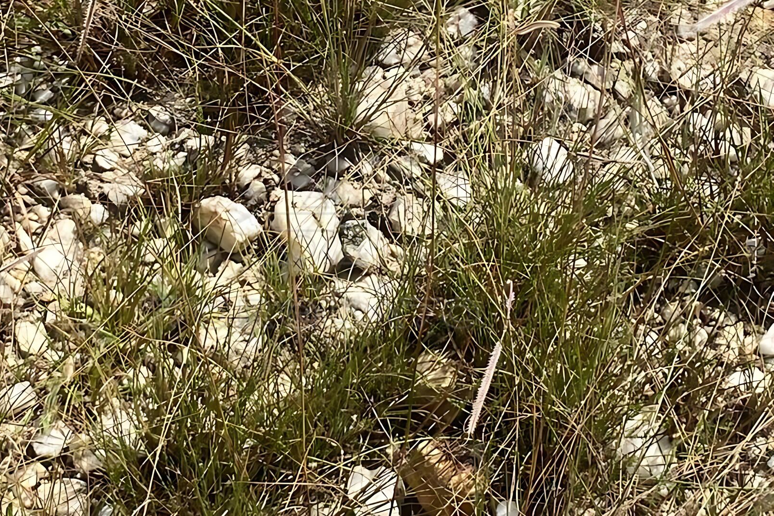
Operator: How broad is the white rock @ x=308, y=229 (meters)?
Robot: 0.052 meters
Operator: how long is the dry grass blade @ x=491, y=364 actually, not in the image
Use meters.
Robot: 0.096 meters
Operator: Need to know the nearer one: the dry grass blade @ x=491, y=364 or the white rock @ x=308, y=229.
Robot: the dry grass blade
Operator: The white rock @ x=308, y=229 — how long is it (meters)?
Robot: 0.078 meters
